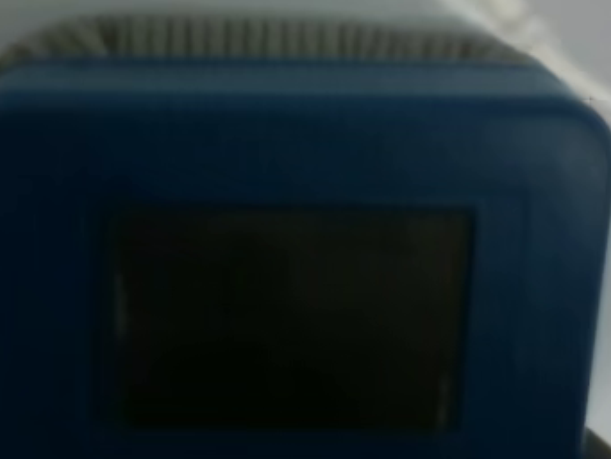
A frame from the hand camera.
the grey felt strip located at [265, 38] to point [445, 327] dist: 4 centimetres
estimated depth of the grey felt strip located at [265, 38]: 11 centimetres
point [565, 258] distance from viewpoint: 10 centimetres
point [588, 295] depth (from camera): 10 centimetres
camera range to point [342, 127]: 9 centimetres
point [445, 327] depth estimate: 10 centimetres
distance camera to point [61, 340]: 9 centimetres
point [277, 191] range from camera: 9 centimetres
